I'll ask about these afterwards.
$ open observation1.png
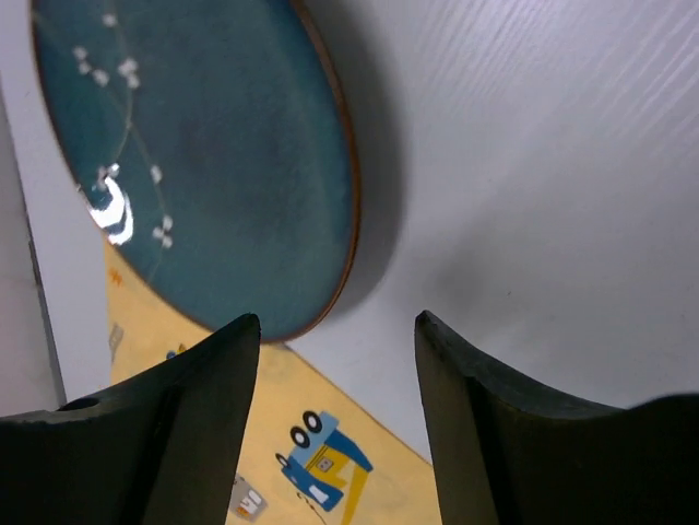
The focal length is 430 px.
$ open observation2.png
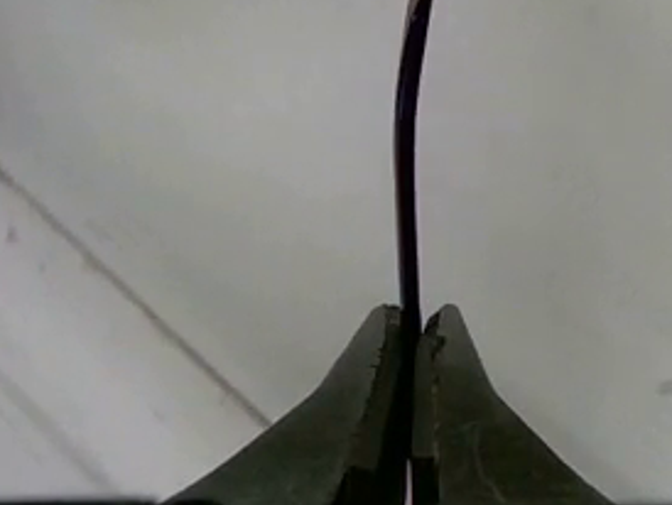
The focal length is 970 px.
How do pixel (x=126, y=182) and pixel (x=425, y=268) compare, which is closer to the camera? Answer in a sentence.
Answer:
It looks like pixel (x=425, y=268) is nearer.
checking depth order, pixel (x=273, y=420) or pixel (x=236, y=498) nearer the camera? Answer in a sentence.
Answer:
It's pixel (x=236, y=498).
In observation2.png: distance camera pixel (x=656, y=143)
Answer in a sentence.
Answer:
Its depth is about 237 millimeters.
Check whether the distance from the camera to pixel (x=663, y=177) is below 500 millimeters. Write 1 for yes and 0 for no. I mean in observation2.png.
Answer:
1
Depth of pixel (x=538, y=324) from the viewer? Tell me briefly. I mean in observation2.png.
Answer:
Roughly 276 millimeters.
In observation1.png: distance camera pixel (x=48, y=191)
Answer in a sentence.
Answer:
That's 365 millimeters.
